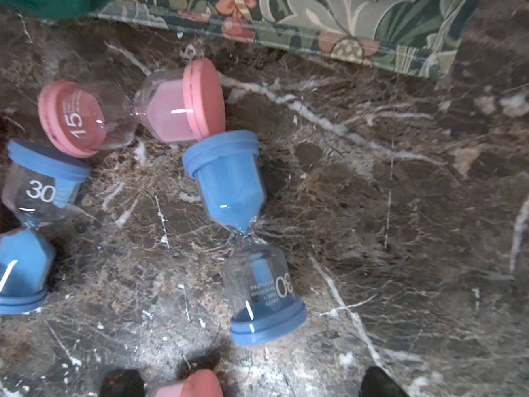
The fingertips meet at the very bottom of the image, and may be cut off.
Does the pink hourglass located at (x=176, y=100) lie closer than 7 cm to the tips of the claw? nope
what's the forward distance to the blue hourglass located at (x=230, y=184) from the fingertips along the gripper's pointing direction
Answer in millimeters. about 74 mm
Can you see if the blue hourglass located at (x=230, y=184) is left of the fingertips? yep
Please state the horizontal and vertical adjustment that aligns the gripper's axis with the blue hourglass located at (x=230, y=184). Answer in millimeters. left 13 mm, up 43 mm
